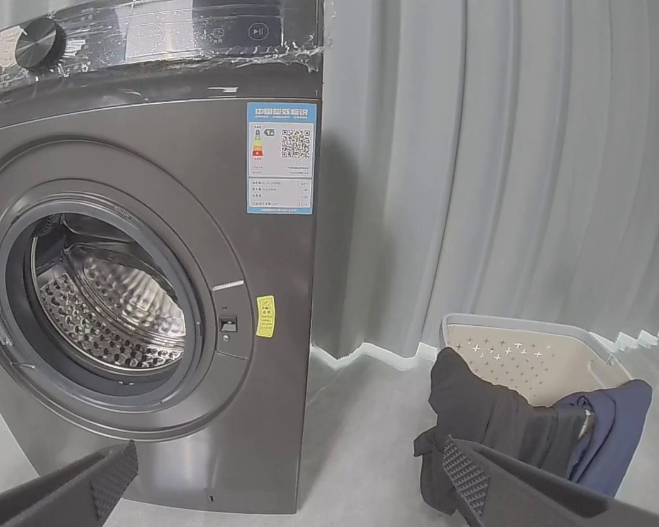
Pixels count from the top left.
- depth reading for the drum at x=108, y=297: 0.642 metres
- camera range to the spot at x=573, y=168: 0.955 metres
- the spot at x=497, y=226 camera distance: 1.001 metres
- farther from lens, the spot at x=379, y=509 or the spot at x=224, y=314: the spot at x=379, y=509
- the spot at x=314, y=497 depth estimate: 0.602 metres
